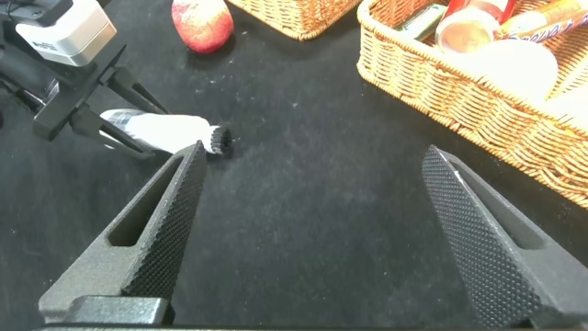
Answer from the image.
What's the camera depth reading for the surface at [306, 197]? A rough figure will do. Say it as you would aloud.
ten inches

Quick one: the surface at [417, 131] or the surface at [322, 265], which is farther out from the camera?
the surface at [417, 131]

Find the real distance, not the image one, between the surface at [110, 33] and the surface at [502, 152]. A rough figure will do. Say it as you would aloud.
thirteen inches

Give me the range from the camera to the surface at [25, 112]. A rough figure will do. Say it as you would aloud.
sixteen inches

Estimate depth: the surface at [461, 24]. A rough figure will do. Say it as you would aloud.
eleven inches

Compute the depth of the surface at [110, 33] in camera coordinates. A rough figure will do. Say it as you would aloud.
nine inches

